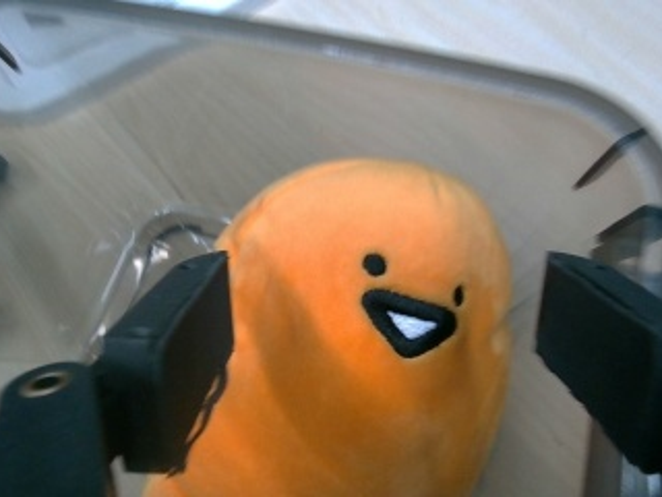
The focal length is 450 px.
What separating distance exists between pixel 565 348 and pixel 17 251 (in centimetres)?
29.3

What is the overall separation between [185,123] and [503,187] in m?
0.199

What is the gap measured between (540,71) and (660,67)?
0.244 ft

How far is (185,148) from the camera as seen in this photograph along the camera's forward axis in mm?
281

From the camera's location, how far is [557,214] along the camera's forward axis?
0.803 feet

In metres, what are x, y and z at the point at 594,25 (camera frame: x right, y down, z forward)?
(0.174, -0.147, 0.288)

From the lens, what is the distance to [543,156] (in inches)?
10.15

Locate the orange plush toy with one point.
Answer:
[365, 342]

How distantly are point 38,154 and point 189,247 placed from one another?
125 mm

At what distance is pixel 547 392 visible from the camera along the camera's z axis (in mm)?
214

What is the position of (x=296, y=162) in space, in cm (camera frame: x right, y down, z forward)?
(-2.0, -5.2, 27.1)

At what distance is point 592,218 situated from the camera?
0.794 feet

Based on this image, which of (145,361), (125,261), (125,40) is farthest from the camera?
(125,40)

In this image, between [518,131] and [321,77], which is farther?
[321,77]

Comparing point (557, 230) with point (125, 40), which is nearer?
point (557, 230)

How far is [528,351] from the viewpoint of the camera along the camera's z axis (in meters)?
0.221

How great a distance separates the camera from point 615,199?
245 mm

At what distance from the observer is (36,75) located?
0.314 meters
